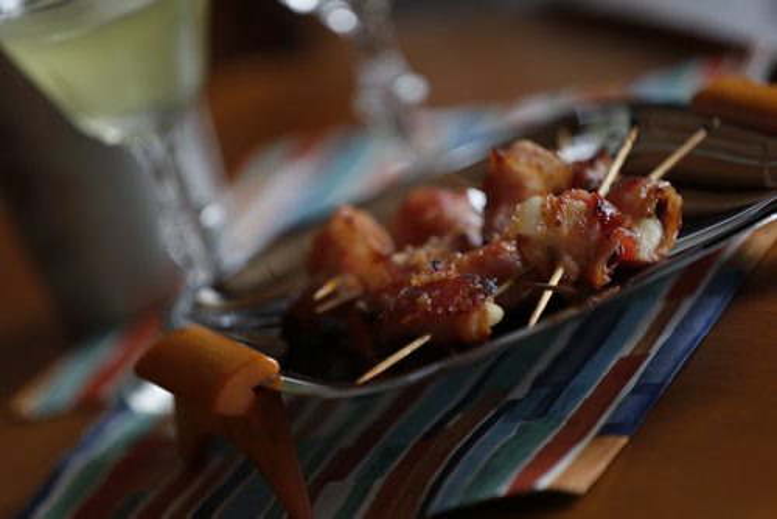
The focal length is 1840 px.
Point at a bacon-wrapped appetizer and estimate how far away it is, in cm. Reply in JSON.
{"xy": [440, 311], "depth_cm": 60.9}
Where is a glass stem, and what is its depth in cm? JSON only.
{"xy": [177, 207], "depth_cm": 84.0}
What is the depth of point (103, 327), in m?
0.905
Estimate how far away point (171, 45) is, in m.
0.787
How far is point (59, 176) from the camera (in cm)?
87.8
